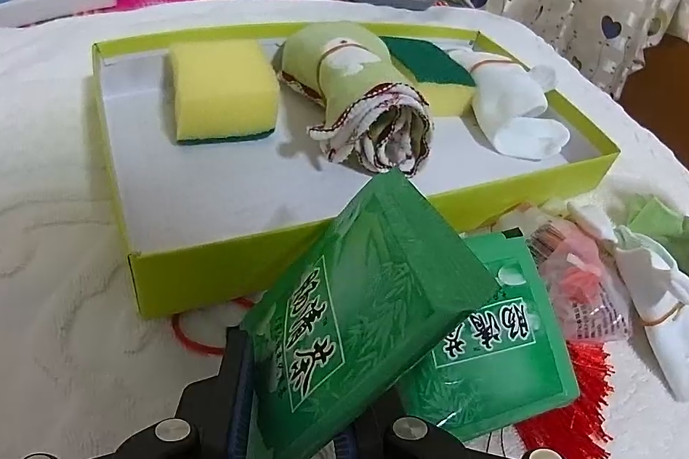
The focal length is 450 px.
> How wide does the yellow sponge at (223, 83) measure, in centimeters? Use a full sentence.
The width across the yellow sponge at (223, 83) works out to 4.8 centimeters.
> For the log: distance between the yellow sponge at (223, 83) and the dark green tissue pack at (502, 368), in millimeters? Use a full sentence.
In the real scene, the yellow sponge at (223, 83) and the dark green tissue pack at (502, 368) are separated by 167 millimeters, point to point.
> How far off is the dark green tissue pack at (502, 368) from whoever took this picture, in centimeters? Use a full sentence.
The camera sees the dark green tissue pack at (502, 368) at a depth of 13.5 centimeters.
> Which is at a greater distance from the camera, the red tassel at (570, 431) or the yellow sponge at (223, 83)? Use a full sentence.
Checking the red tassel at (570, 431) against the yellow sponge at (223, 83), the farther from the camera turns out to be the yellow sponge.
